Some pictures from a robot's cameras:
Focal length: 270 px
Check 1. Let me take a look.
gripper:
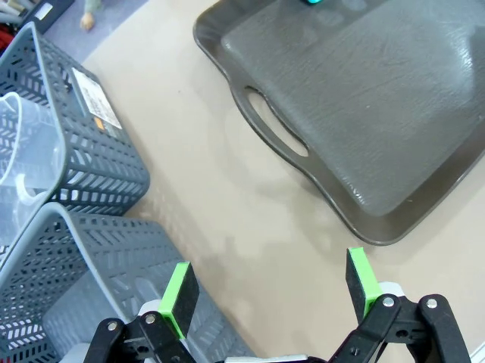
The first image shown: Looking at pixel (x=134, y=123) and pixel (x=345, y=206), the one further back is pixel (x=134, y=123).
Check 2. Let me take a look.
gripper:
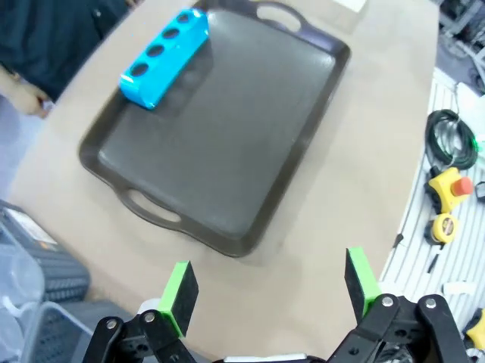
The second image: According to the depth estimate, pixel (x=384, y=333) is 3 in from the camera.
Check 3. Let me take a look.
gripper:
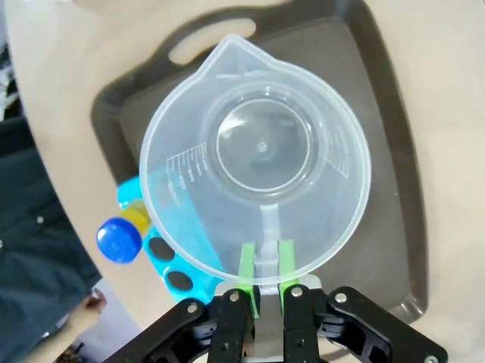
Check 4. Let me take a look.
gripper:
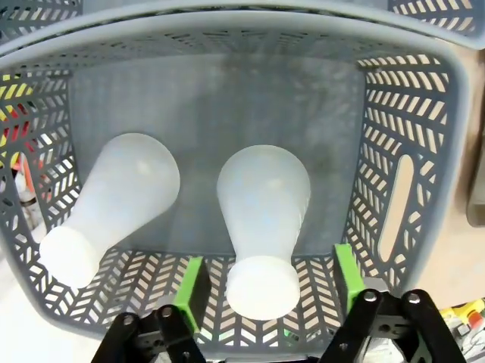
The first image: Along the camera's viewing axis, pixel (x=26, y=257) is 7 in out.
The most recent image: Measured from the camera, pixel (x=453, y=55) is 4 in away.
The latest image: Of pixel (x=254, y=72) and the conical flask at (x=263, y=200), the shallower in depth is the conical flask at (x=263, y=200).
